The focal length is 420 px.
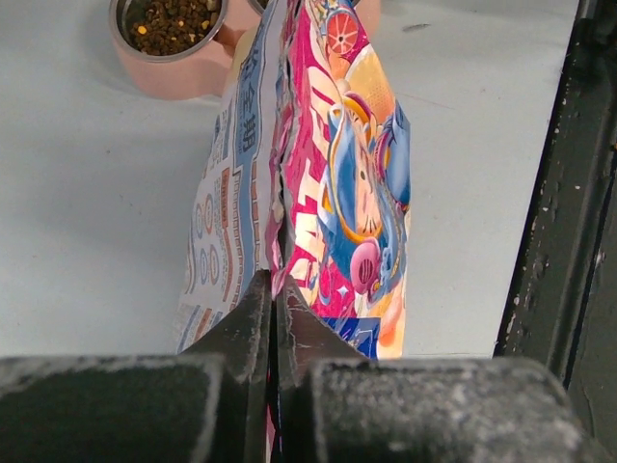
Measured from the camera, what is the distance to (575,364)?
394 mm

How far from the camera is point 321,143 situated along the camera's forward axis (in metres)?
0.19

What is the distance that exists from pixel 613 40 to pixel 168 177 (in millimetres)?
490

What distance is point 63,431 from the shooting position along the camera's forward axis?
2.9 cm

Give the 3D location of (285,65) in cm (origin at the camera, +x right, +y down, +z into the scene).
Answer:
(-1.0, -7.0, 17.4)

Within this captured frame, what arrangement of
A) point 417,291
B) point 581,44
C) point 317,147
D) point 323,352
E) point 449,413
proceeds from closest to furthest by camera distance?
point 449,413 < point 323,352 < point 317,147 < point 417,291 < point 581,44

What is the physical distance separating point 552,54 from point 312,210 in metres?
0.42

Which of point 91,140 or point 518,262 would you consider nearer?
point 518,262

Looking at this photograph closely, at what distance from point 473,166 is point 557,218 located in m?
0.09

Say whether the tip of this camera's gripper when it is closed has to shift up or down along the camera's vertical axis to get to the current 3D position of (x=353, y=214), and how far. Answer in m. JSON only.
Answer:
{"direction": "up", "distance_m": 0.027}

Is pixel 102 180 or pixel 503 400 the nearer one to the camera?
pixel 503 400

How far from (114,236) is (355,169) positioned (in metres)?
0.33

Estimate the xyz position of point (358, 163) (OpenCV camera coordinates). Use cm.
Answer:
(2.6, -3.7, 22.6)

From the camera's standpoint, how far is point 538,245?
41.8 cm

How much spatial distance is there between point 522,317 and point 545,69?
0.26 metres

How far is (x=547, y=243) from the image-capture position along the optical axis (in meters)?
0.42

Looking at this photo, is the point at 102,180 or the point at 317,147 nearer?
the point at 317,147

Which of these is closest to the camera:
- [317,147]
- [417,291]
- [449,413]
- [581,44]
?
[449,413]

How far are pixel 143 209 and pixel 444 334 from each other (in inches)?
13.44

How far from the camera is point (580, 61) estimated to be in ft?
1.48

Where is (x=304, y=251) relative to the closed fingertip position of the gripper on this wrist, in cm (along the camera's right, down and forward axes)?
(1.0, -1.0, 2.1)

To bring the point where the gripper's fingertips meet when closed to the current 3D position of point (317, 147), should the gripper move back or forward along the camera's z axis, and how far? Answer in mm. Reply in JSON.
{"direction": "forward", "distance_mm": 34}

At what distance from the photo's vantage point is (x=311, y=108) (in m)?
0.18

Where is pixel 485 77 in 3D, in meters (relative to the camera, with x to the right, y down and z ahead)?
(0.189, -0.165, 0.456)

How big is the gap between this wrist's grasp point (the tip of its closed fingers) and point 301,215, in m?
0.03

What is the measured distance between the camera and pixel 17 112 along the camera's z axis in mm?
482

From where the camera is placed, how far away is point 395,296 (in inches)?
11.74
